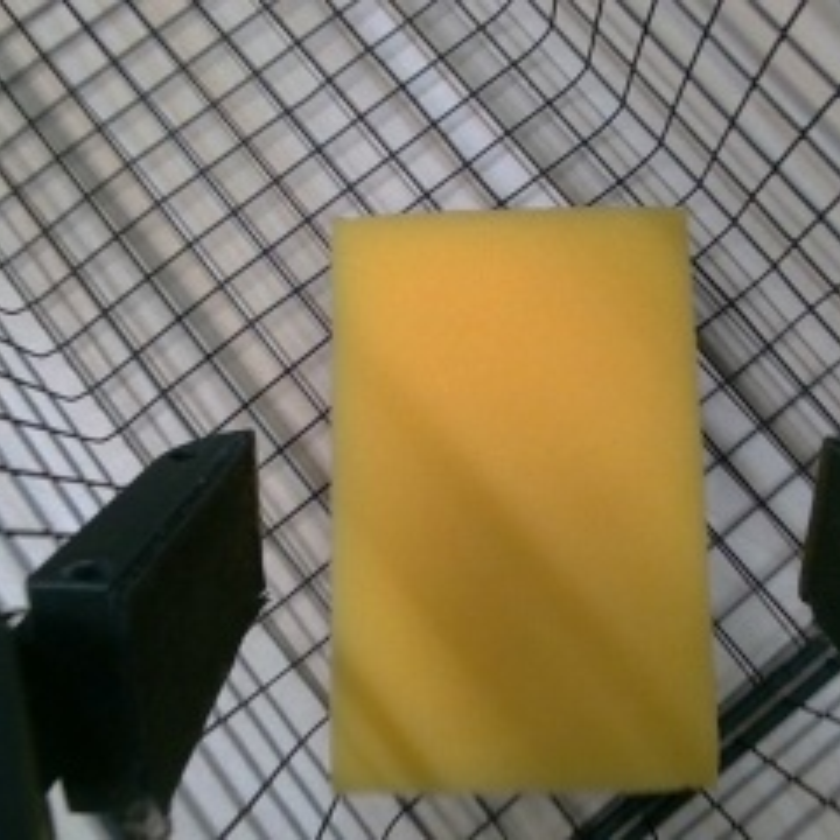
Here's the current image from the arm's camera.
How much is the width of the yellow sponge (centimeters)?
about 6.7 cm

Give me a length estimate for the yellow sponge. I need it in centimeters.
about 10.5 cm

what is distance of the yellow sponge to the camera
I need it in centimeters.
about 13.8 cm

